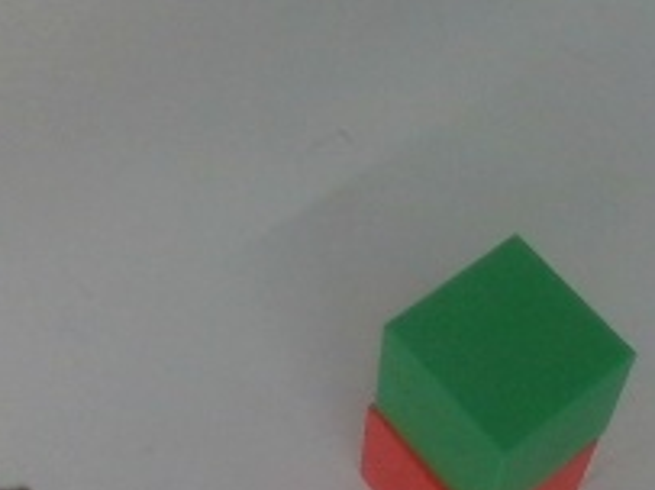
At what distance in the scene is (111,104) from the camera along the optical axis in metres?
0.60

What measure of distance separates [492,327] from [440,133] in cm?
20.4

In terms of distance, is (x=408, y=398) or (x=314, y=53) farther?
(x=314, y=53)

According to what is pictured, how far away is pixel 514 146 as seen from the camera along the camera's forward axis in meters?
0.58

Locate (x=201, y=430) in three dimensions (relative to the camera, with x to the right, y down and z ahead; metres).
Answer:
(-0.043, 0.064, 0.512)

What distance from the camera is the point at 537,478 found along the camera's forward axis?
41.8cm

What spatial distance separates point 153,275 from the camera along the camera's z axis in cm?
55.2

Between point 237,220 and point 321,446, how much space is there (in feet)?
0.34

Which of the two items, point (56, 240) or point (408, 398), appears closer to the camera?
point (408, 398)

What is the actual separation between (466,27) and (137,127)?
14.5cm

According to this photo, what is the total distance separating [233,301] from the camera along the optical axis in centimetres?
54.4

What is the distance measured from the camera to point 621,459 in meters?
0.50

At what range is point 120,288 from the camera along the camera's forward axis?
1.802 feet

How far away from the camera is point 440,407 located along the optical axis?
39.5 centimetres

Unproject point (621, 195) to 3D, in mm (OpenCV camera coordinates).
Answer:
(115, -20, 566)

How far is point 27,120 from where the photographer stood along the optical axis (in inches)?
23.40

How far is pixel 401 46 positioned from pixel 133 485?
223 millimetres

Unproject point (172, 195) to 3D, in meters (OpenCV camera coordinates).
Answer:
(-0.060, -0.019, 0.574)

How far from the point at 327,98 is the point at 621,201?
0.13 meters

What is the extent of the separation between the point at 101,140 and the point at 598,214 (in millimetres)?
198

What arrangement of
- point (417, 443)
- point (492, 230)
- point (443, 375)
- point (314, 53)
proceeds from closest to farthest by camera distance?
1. point (443, 375)
2. point (417, 443)
3. point (492, 230)
4. point (314, 53)

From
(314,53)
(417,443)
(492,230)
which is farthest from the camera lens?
(314,53)
